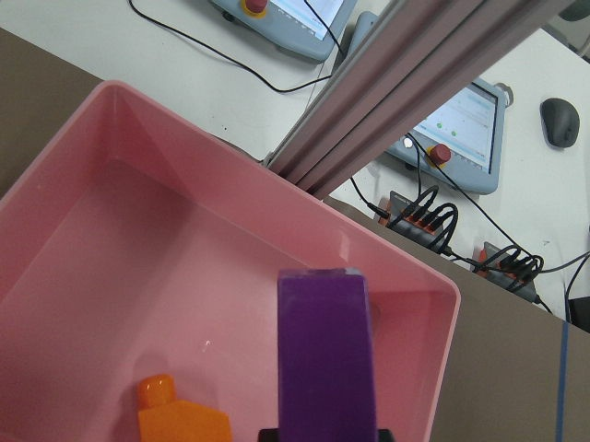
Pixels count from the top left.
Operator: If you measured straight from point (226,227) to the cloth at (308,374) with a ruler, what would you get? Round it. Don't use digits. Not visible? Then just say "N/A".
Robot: N/A
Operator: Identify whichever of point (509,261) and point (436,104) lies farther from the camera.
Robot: point (509,261)
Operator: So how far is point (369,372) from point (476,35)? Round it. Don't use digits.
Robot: eighteen centimetres
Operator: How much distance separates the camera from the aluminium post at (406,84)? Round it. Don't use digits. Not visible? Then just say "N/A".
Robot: twenty-six centimetres
